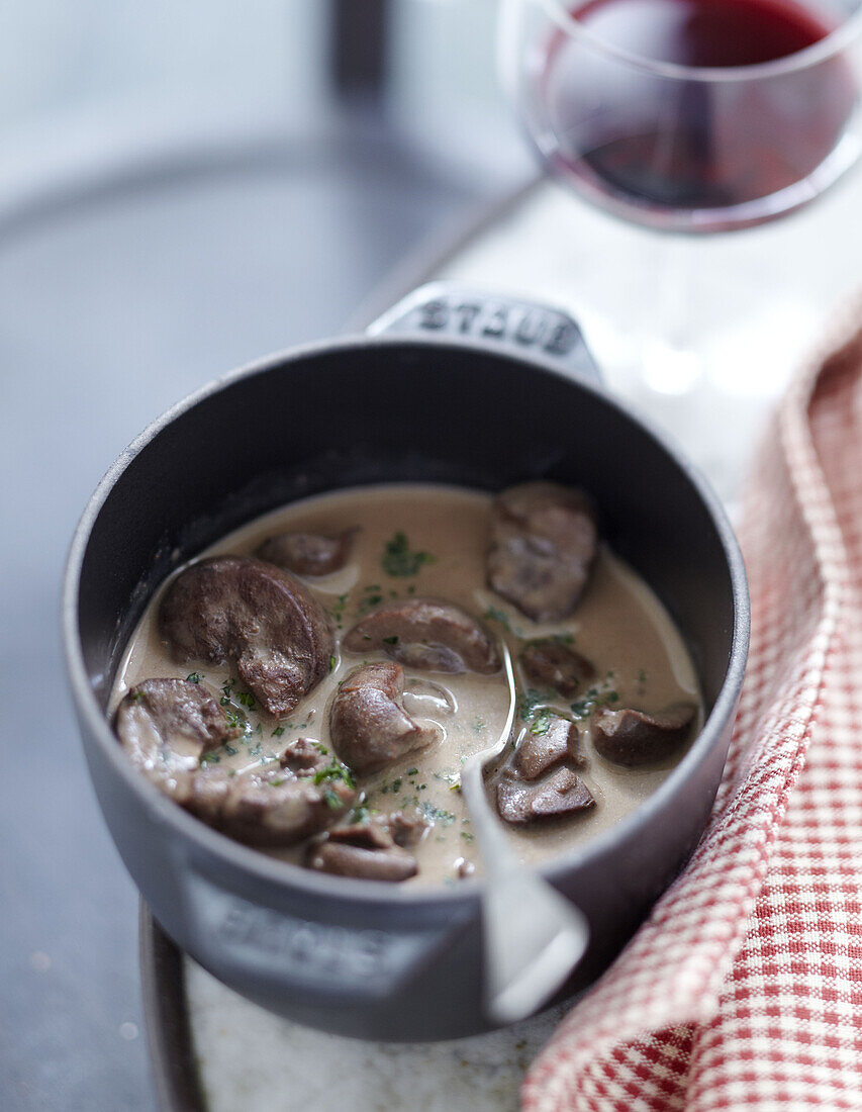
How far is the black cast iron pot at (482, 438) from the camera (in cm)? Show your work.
Edge pixels: (402, 341), (402, 1039)
Physical size ≈ 14.5 cm
Size in the image = 1039 - 341 = 698 px
Focal length ≈ 2480 px
Distance = focal length * physical size / size in the image = 2480 * 14.5 / 698 = 51.5 cm
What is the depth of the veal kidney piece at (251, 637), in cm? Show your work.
Edge pixels: (177, 576), (326, 675)
Physical size ≈ 3.7 cm
Size in the image = sqrt((326 - 177)^2 + (675 - 576)^2) = 179 px
Distance = focal length * physical size / size in the image = 2480 * 3.7 / 179 = 51.3 cm
